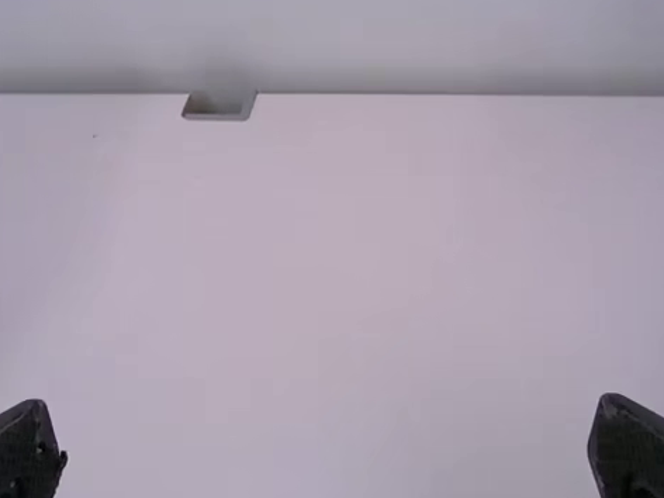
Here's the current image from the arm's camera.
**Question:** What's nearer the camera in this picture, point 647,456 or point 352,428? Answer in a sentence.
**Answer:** Between point 647,456 and point 352,428, the lens is nearest to point 647,456.

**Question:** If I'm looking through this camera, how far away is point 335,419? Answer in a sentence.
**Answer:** Looking through the camera, point 335,419 is about 32.6 cm away.

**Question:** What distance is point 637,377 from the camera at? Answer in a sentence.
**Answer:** The estimated depth of point 637,377 from the camera is 31.0 cm.

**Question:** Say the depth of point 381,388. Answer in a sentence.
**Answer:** Point 381,388 is at a depth of 33.1 cm.

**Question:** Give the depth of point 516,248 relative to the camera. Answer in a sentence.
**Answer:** Point 516,248 lies at roughly 36.3 cm from the camera.

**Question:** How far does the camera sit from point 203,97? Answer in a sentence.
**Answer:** Measured from the camera, point 203,97 is 49.6 cm away.

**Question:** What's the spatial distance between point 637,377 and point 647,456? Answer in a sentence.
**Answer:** Point 647,456 lies at a distance from point 637,377 of about 26.5 cm.

